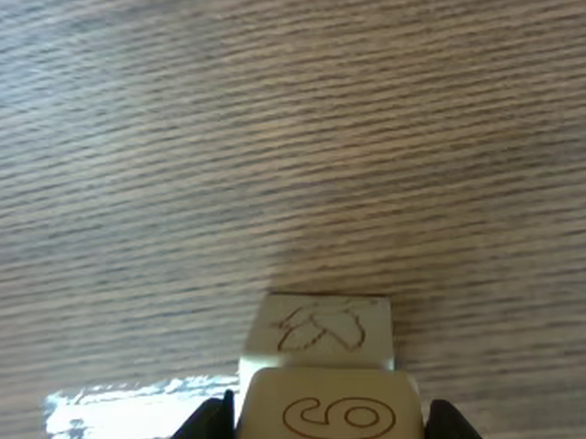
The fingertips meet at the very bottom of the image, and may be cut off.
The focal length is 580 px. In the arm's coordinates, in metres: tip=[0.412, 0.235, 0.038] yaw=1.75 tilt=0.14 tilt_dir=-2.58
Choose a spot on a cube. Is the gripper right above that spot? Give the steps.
Cube: pixel (328, 434)
Spot straight below the gripper: (328, 428)
Error right in the picture: about 0.000 m
Error up in the picture: about 0.003 m
Picture right, in the arm's axes = (cos(yaw), sin(yaw)) = (cos(1.75), sin(1.75)) = (-0.178, 0.984)
Picture up, in the arm's axes = (-sin(yaw), cos(yaw)) = (-0.984, -0.178)
Move = error right * picture right + error up * picture up = 0.000 * (-0.178, 0.984) + 0.003 * (-0.984, -0.178) = (-0.003, -0.001) m
New position = tip + move = (0.412, 0.235) + (-0.003, -0.001) = (0.409, 0.234) m
Length of the move = sqrt((-0.003)^2 + (-0.001)^2) = 0.003 m
Lined up (within 0.02 m)? 0.003 < 0.02, so yes
